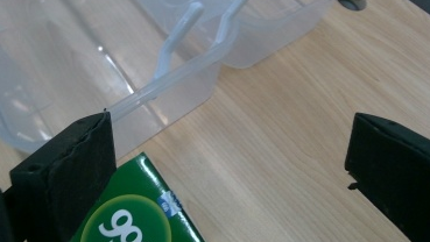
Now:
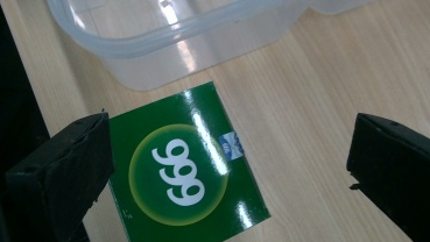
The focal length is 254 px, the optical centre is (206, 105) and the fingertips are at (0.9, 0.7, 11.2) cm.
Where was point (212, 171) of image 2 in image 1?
[157, 231]
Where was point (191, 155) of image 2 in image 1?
[135, 221]
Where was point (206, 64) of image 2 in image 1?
[151, 133]
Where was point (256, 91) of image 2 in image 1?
[200, 145]
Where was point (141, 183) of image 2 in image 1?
out of view
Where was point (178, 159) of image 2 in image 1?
[123, 228]
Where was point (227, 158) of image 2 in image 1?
[168, 216]
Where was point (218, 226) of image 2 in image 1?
out of view
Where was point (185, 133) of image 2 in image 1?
[127, 202]
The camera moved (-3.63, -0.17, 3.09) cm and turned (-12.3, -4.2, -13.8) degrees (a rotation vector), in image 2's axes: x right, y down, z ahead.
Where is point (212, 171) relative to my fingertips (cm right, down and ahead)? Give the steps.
In image 1: (157, 231)
Lens distortion: small
Corrected for the turn = (157, 231) rotated by (12.3, 4.2, 13.8) degrees = (159, 156)
Shift in x = 159 − 212 = -53 px
Pixels from centre = 159 − 206 = -47 px
Depth = (focal length × move right − pixels from centre × move ahead) ÷ shift = (254 × (-3.63) − (-47) × 3.09) ÷ (-53) = (-922.02 − (-145.23)) ÷ (-53) = -776.79 ÷ (-53) = 14.7 cm
Right of the camera = (x − centre x) × depth ÷ focal length = (212 − 206) × 14.7 ÷ 254 = 0.3 cm
Down from the camera = (y − centre y) × depth ÷ focal length = (171 − 105) × 14.7 ÷ 254 = 3.8 cm
From the fingertips = (right, down, depth) − fingertips = (0.3, 3.8, 14.7) − (0.9, 0.7, 11.2) = (-0.6, 3.1, 3.5) cm
If I closed now, would that point be between the fingertips? no
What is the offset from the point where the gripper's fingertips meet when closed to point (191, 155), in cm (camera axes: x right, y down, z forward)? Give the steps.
In image 1: (135, 221)
Lens distortion: small
Corrected for the turn = (135, 221) rotated by (12.3, 4.2, 13.8) degrees = (141, 143)
Shift in x = 141 − 191 = -50 px
Pixels from centre = 141 − 206 = -65 px
Depth = (focal length × move right − pixels from centre × move ahead) ÷ shift = (254 × (-3.63) − (-65) × 3.09) ÷ (-50) = (-922.02 − (-200.85)) ÷ (-50) = -721.17 ÷ (-50) = 14.4 cm
Right of the camera = (x − centre x) × depth ÷ focal length = (191 − 206) × 14.4 ÷ 254 = -0.9 cm
Down from the camera = (y − centre y) × depth ÷ focal length = (155 − 105) × 14.4 ÷ 254 = 2.8 cm
From the fingertips = (right, down, depth) − fingertips = (-0.9, 2.8, 14.4) − (0.9, 0.7, 11.2) = (-1.8, 2.1, 3.2) cm
If I closed now, would that point be between the fingertips? no
